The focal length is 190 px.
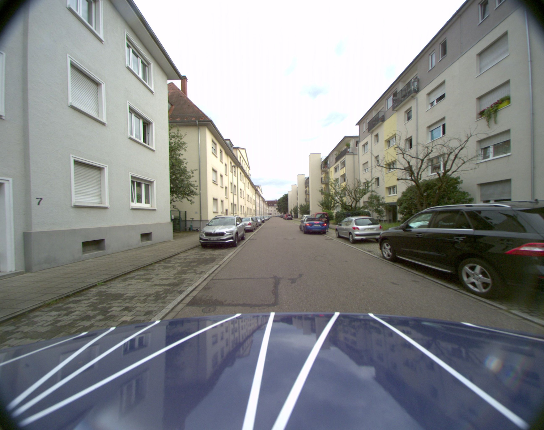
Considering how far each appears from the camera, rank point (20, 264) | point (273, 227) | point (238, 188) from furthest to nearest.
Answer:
point (238, 188) > point (273, 227) > point (20, 264)

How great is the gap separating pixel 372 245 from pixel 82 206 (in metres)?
12.8

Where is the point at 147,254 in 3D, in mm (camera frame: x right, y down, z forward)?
(-5256, 1578, 7971)

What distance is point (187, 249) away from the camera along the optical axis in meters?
9.64

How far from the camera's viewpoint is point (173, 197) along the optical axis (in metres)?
15.2

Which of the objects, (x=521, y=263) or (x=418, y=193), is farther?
(x=418, y=193)

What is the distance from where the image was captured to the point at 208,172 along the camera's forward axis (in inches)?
720

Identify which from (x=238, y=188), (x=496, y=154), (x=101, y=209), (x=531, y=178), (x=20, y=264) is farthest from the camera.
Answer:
(x=238, y=188)

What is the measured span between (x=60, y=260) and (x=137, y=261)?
188 cm

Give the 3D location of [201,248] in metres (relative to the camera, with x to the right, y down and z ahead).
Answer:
(-3.55, 1.53, 9.47)

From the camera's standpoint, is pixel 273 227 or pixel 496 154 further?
pixel 273 227

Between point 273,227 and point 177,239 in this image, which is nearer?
point 177,239

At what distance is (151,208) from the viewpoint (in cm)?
1002

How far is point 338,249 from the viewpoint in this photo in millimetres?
9666

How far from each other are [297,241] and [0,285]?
1119 cm

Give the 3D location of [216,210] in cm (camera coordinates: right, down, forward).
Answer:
(-628, -75, 2108)

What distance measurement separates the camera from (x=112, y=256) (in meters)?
7.31

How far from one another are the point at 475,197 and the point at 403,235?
37.9ft

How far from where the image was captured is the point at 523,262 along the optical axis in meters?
2.94

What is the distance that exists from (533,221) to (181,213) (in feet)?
64.6

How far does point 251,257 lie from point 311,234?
324 inches

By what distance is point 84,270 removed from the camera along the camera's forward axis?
569cm

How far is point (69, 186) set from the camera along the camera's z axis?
19.4 ft
